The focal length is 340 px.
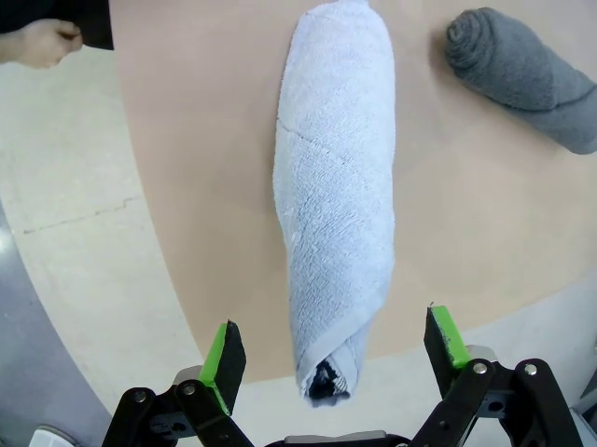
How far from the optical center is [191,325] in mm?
328

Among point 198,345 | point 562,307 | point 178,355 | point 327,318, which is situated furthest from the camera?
point 178,355

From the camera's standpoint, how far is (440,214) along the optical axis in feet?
1.038

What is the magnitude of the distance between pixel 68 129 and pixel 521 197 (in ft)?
4.335

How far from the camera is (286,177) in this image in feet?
0.586

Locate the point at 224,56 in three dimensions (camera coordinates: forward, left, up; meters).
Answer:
(0.240, 0.058, 0.136)

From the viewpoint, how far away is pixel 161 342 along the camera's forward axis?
138.9 centimetres

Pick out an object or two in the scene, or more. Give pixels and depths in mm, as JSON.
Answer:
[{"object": "lavender-blue pointed towel", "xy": [336, 214], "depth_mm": 148}]

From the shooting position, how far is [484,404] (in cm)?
8.7

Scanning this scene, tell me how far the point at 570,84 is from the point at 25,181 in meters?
1.572

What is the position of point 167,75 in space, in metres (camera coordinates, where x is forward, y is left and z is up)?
(0.239, 0.104, 0.122)

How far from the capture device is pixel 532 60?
194mm

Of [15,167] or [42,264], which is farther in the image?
[42,264]

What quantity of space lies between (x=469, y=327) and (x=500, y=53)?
0.328 m

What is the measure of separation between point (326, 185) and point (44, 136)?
1.318 m

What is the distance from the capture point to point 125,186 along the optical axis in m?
1.110

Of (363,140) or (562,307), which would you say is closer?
(363,140)

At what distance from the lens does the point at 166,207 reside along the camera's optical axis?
280mm
